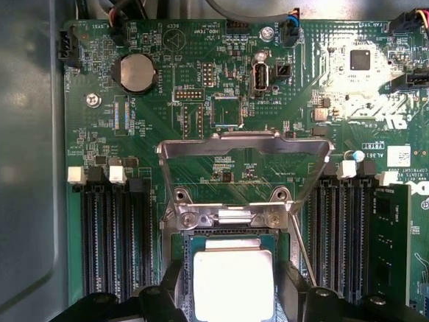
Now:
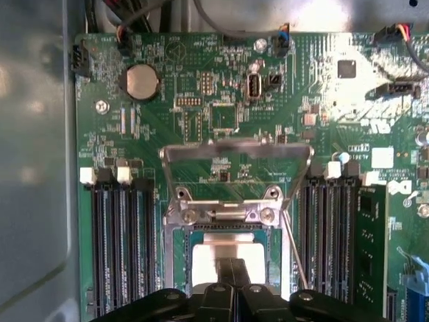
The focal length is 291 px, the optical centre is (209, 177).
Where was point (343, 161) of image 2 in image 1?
[357, 160]
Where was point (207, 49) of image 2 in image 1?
[208, 37]
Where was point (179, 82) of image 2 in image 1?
[178, 73]
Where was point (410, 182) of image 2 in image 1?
[428, 183]
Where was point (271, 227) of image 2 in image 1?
[279, 232]
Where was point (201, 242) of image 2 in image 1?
[203, 248]
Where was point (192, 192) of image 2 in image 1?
[192, 194]
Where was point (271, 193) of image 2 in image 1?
[279, 195]
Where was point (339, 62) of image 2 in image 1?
[352, 52]
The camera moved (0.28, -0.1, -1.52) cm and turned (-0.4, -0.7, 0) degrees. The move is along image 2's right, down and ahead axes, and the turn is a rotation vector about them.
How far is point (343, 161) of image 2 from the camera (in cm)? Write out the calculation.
Same point in image 1: (357, 160)
Lens distortion: small
Without the rotation = (357, 160) rotated by (0.4, 0.7, 0) degrees = (362, 158)
Disparity in x = 362 - 343 = 19 px
Pixels from centre = 362 - 209 = 153 px
Depth = (focal length * move right - pixels from centre * move ahead) / disparity = (291 * 0.28 - 153 * (-1.52)) / 19 = (81.48 - (-232.56)) / 19 = 314.04 / 19 = 16.5 cm
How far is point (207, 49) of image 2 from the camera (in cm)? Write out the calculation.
Same point in image 1: (208, 37)
Lens distortion: small
Without the rotation = (208, 37) rotated by (0.4, 0.7, 0) degrees = (212, 34)
Disparity in y = 34 - 49 = -15 px
Pixels from centre = 34 - 177 = -143 px
Depth = (focal length * move down - pixels from centre * move ahead) / disparity = (291 * (-0.1) - (-143) * (-1.52)) / (-15) = (-29.1 - 217.36) / (-15) = -246.46 / (-15) = 16.4 cm
